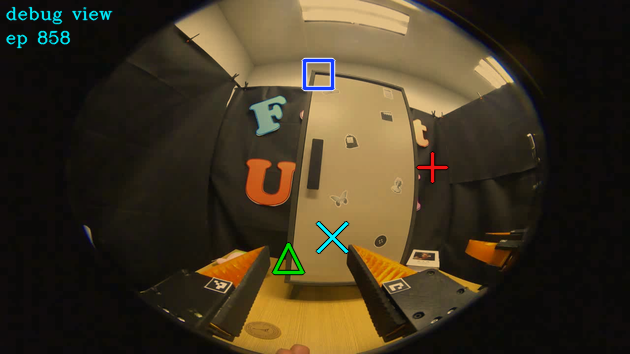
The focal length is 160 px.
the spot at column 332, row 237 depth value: 40 centimeters
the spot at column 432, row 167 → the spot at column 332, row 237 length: 102 centimeters
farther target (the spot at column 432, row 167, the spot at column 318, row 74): the spot at column 432, row 167
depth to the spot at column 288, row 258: 39 centimeters
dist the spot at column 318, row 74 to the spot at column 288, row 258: 72 centimeters
